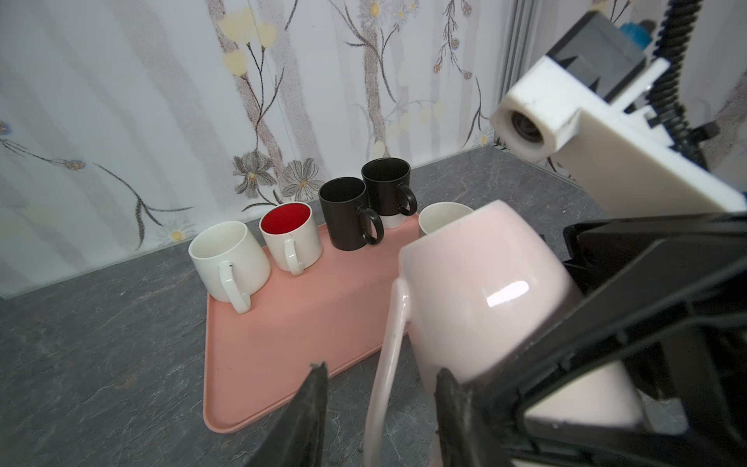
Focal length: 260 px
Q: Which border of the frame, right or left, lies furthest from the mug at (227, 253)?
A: right
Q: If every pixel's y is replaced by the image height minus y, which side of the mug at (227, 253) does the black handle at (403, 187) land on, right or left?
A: right
